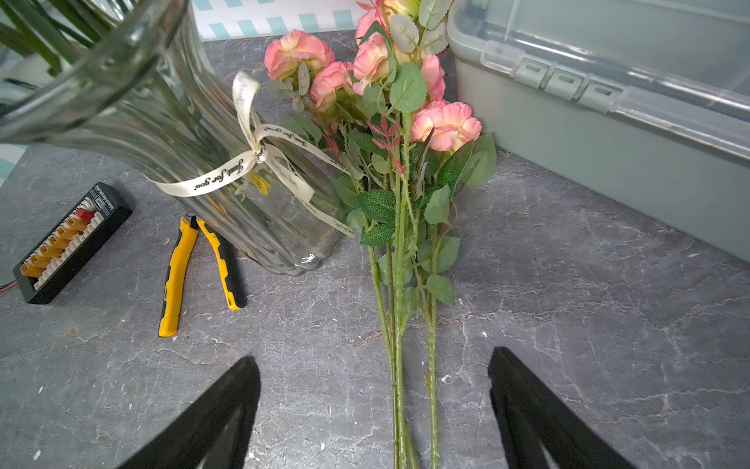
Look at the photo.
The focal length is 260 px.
Q1. If someone slid the yellow-handled pliers at (191, 223) farther out on the gripper's same side, would it move right or left as seen by the camera?
A1. Left

Q2. Should a hand pushing the yellow-handled pliers at (191, 223) toward the gripper rest on its right side, camera's view?
A2. No

Q3. With respect to the pink bloom at (446, 116), does a rightward slide of the gripper in the camera image move it away from it or toward it?
A3. Toward it

